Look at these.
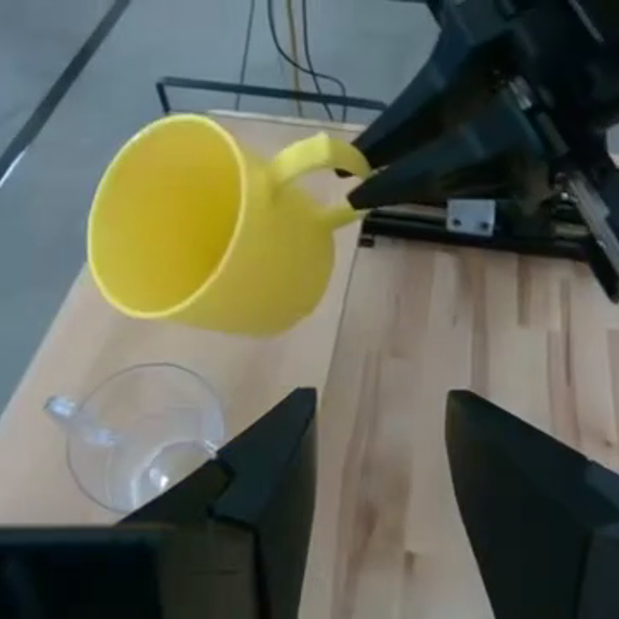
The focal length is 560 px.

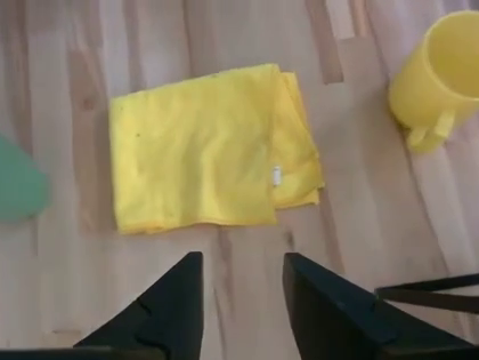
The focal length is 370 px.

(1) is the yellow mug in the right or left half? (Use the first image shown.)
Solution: left
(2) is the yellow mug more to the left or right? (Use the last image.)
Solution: right
